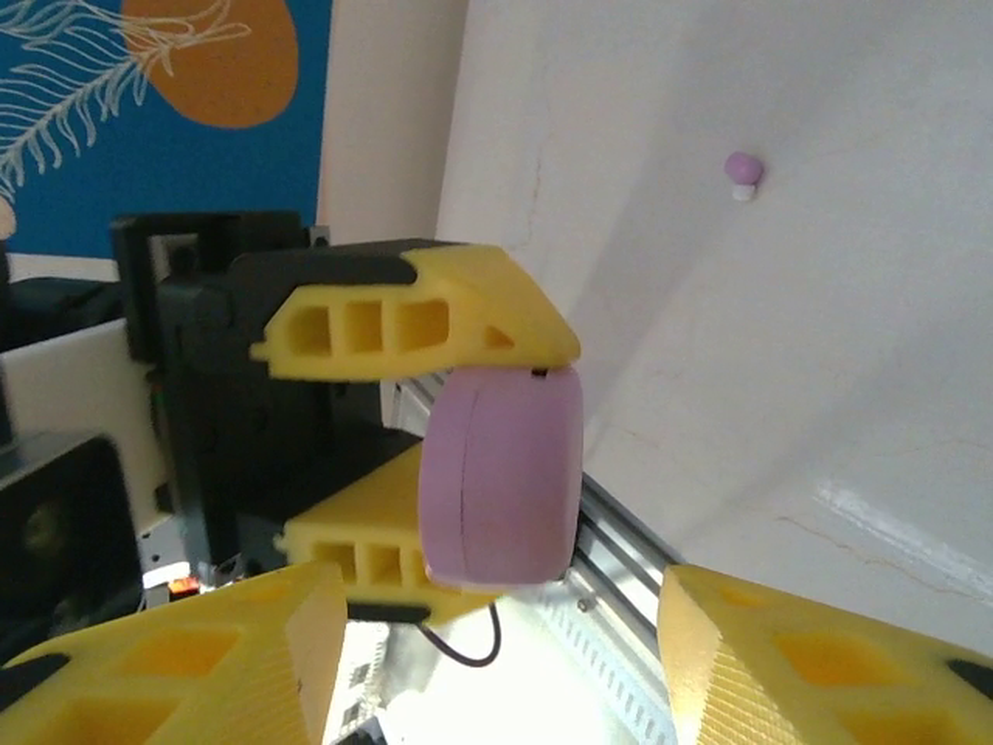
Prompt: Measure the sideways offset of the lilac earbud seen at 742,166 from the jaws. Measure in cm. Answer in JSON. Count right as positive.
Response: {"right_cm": 13.5}

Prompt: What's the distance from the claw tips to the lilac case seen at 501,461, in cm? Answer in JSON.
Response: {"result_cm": 2.4}

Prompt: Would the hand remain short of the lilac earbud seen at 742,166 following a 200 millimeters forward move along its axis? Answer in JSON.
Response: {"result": true}

